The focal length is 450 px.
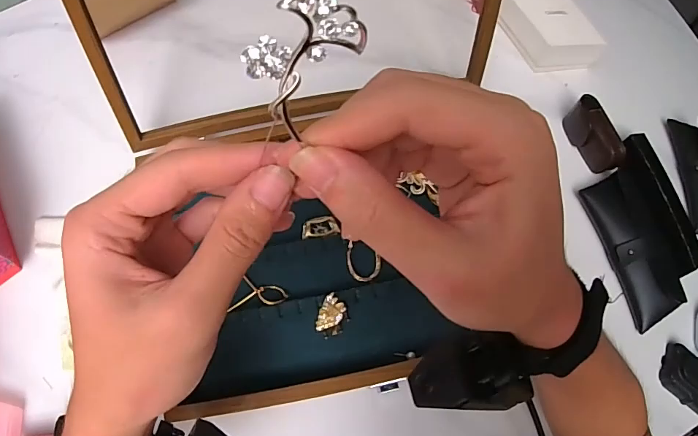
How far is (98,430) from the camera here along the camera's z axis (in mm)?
145

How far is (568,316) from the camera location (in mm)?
175

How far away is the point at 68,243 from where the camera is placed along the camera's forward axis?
13.9 centimetres

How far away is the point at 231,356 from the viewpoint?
1.104ft

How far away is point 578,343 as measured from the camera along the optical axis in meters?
0.18

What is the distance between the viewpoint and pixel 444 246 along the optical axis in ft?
0.46

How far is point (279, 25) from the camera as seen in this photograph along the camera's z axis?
506mm

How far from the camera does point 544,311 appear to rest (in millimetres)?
160

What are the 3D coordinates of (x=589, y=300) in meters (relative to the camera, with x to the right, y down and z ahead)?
(0.114, 0.034, 0.185)

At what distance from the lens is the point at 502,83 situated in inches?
20.71
